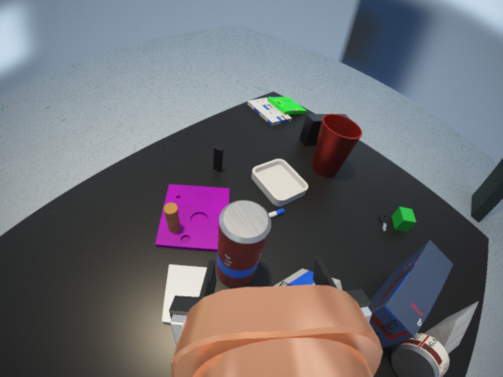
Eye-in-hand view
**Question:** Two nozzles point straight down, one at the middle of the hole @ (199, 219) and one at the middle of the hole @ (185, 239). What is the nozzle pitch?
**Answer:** approximately 4.1 centimeters

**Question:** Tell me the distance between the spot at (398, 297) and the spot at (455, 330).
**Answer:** approximately 16.4 centimeters

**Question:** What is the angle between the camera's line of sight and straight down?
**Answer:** approximately 43°

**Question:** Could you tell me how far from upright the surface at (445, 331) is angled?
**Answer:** approximately 0°

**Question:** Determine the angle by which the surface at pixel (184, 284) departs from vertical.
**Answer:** approximately 90°

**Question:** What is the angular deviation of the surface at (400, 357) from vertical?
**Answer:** approximately 0°

